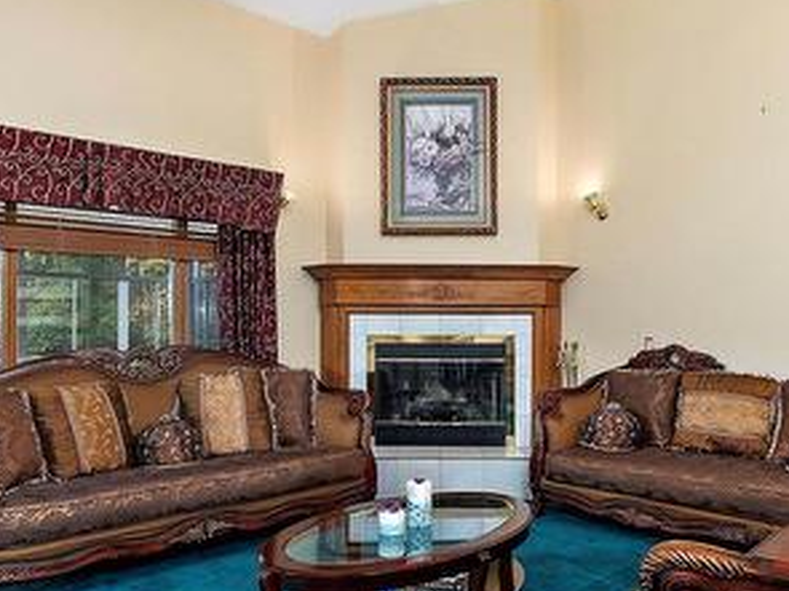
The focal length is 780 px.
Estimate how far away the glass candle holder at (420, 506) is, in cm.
310.9
